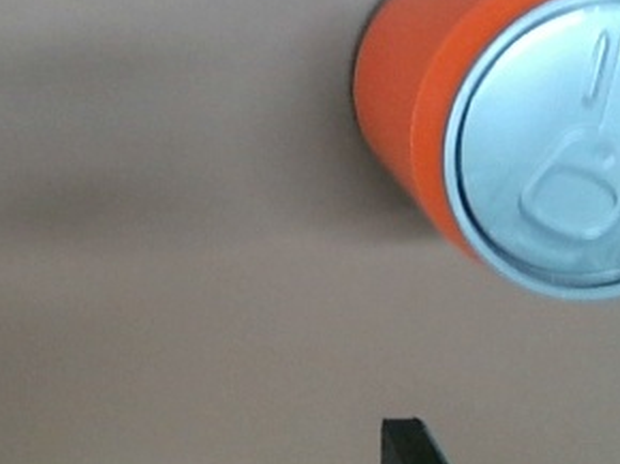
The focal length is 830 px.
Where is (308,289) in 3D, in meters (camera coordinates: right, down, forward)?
(-0.003, 0.044, 0.675)

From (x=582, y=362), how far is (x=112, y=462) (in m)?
0.398

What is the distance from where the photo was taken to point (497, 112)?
430 millimetres

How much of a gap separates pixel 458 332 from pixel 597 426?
150 mm

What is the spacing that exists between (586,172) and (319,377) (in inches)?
12.91

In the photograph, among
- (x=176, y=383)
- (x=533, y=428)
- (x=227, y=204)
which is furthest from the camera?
(x=533, y=428)

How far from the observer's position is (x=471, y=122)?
43.1 cm

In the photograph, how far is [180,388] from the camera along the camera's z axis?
0.694 meters

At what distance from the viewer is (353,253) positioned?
0.668 metres

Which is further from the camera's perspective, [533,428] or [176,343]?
[533,428]

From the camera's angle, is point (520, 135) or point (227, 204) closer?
point (520, 135)

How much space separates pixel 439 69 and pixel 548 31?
0.192ft

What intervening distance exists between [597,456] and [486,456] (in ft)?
0.308

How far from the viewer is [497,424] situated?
0.739 m

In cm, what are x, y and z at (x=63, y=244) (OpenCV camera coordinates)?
(-19.4, 1.0, 63.6)

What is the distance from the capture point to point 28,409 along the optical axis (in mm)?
685

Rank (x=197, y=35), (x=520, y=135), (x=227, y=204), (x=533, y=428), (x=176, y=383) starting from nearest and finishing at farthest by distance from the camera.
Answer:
(x=520, y=135) → (x=197, y=35) → (x=227, y=204) → (x=176, y=383) → (x=533, y=428)

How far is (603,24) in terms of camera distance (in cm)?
41.9

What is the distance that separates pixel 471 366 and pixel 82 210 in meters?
0.341

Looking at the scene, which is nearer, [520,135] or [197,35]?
[520,135]

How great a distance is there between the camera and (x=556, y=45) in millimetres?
420

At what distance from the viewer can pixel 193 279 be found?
2.165 ft

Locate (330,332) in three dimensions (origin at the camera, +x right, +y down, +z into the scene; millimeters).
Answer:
(14, 79, 691)
